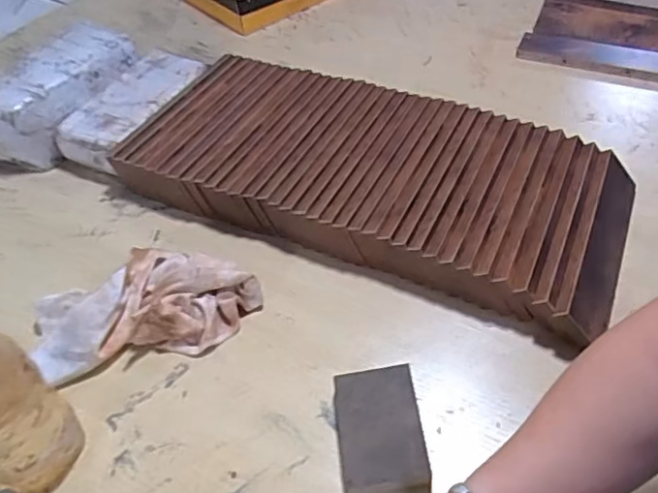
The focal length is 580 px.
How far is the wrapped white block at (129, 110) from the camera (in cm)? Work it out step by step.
Edges: (172, 54), (75, 163)
Actual size ≈ 19.9 cm
Size in the image = sqrt((172 - 75)^2 + (163 - 54)^2) = 146 px
Distance = focal length * actual size / size in the image = 580 * 19.9 / 146 = 79.1 cm
